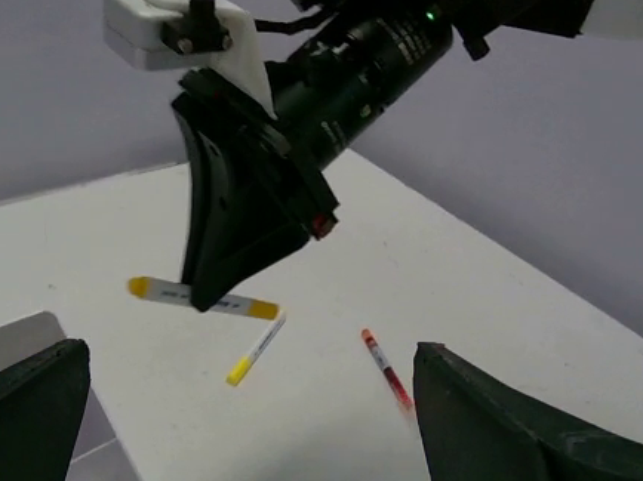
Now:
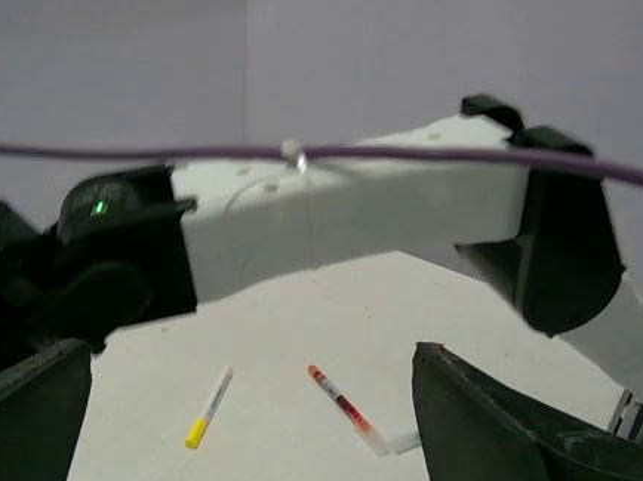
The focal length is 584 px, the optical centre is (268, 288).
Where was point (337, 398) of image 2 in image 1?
[384, 369]
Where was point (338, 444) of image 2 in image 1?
[377, 415]
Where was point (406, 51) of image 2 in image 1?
hidden
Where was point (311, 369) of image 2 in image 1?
[365, 333]
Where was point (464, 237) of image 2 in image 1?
moved
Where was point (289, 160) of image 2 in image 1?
moved
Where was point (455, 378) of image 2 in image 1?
on the gripper
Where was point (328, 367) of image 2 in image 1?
[381, 335]
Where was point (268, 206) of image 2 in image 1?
moved
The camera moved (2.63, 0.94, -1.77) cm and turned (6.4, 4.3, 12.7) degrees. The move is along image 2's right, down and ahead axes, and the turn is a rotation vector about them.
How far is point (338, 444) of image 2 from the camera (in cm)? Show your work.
In image 1: (377, 415)
Lens distortion: small
With the camera's turn undone = (377, 415) rotated by (-6.4, -4.3, -12.7) degrees = (368, 460)
Disparity in x = 368 − 338 = 30 px
Pixels from centre = 368 − 268 = 100 px
Depth = (focal length × move right − pixels from centre × move ahead) / disparity = (584 × 2.63 − 100 × (-1.77)) / 30 = (1535.92 − (-177)) / 30 = 1712.92 / 30 = 57.1 cm
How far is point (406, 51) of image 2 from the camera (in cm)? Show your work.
In image 1: hidden, so can't triangulate
Depth ≈ 84.7 cm
